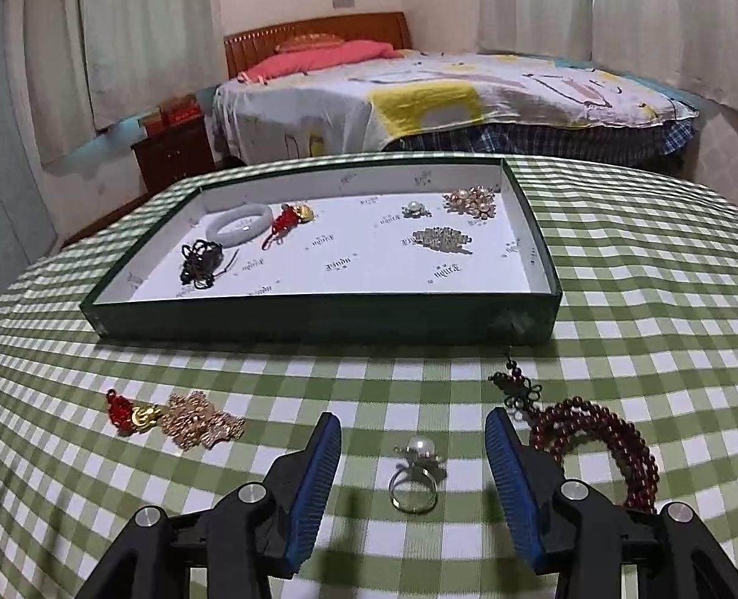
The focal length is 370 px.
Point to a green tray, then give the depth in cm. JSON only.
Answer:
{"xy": [318, 326], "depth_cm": 19.4}

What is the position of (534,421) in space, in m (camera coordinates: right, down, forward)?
(0.070, 0.052, 0.142)

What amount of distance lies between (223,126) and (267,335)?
2.131 metres

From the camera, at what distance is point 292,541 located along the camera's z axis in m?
0.063

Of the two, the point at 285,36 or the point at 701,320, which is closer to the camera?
the point at 701,320

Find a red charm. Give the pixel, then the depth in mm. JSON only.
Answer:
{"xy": [284, 220], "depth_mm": 315}

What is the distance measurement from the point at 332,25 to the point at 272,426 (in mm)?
2794

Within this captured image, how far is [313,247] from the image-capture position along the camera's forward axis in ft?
0.946

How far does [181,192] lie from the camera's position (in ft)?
1.835

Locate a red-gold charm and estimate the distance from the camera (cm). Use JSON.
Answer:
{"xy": [127, 411], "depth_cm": 17.4}

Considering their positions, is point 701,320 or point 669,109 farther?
point 669,109

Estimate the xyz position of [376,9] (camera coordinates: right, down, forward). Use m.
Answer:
(-0.026, -2.195, 2.181)

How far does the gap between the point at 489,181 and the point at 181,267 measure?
29.1 centimetres

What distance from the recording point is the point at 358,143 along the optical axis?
564 millimetres

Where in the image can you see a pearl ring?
(416, 471)

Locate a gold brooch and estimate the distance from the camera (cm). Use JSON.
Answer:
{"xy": [199, 421], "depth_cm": 16.8}

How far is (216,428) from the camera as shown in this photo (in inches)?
6.53

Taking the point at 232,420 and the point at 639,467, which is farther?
the point at 232,420

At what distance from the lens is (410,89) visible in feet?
1.804

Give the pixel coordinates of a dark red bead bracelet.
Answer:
(603, 437)

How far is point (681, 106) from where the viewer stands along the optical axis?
0.910 meters

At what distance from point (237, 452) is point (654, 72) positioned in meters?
1.763

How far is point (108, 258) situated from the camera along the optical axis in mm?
371
